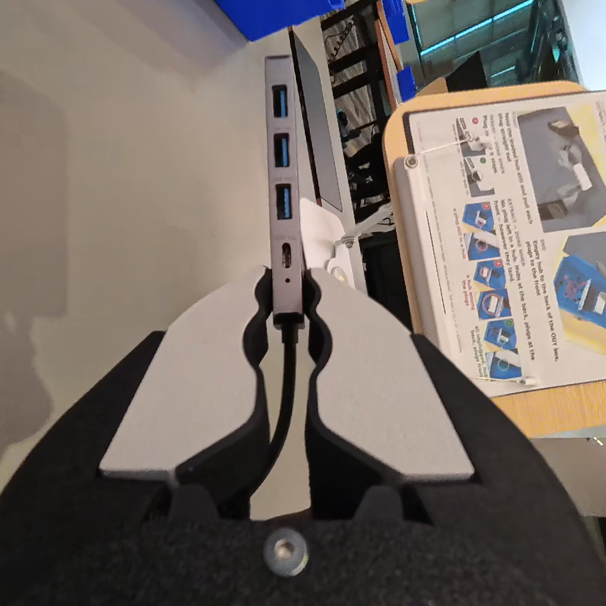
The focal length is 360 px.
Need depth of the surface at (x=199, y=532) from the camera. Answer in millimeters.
51 mm
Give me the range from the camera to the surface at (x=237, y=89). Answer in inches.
13.6 in
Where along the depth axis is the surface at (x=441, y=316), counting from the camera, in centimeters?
32.8 cm
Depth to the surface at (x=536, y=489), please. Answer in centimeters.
6.3 cm
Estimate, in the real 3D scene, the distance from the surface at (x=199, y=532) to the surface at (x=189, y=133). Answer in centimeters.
27.7 cm
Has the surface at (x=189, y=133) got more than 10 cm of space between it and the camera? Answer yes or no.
yes
